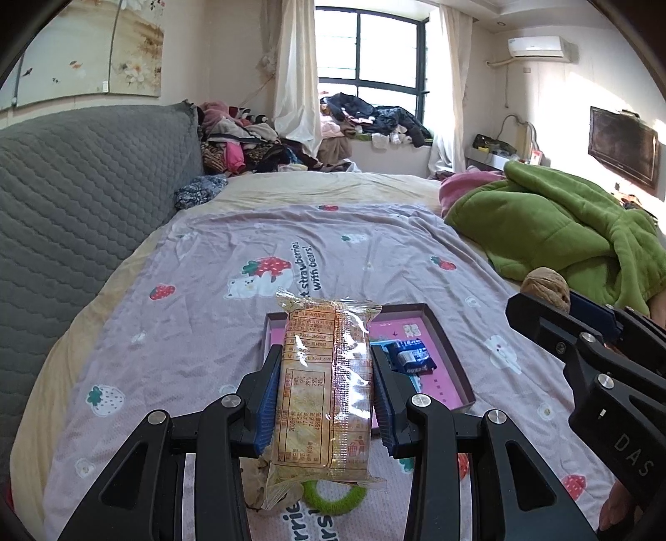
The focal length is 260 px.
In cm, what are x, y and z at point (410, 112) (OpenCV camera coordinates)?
(102.0, -216.6, 257.7)

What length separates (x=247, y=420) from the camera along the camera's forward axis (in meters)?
0.07

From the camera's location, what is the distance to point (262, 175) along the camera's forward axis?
57.78 inches

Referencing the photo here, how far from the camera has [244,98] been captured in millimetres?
1935

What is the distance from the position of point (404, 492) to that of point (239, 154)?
1870 millimetres

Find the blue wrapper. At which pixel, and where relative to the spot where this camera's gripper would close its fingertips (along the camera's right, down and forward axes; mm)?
[410,357], offset (125, 75, 240)

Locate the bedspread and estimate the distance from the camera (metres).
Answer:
[217, 316], 0.463 metres

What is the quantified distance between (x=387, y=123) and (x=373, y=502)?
3017 mm

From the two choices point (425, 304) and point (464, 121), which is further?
point (464, 121)

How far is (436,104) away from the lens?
2333 millimetres

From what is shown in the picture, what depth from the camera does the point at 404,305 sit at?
46.8 centimetres

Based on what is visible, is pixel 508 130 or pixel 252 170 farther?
pixel 508 130

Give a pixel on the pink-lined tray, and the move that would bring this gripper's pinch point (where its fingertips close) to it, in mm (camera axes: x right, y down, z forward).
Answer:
[453, 374], offset (199, 107, 230)

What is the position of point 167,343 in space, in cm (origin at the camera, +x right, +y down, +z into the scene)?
(-29.5, 10.5, 39.4)

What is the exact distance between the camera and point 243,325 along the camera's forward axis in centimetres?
44.8

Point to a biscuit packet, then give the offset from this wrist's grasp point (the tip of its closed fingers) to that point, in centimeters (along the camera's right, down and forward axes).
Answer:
[322,387], offset (-0.2, 0.5, -3.5)

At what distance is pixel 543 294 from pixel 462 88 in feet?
10.31

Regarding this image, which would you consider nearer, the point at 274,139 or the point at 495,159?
the point at 274,139

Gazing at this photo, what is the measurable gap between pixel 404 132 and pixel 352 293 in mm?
2637

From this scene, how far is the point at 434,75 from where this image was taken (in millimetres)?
2145

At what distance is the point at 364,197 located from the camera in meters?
1.10
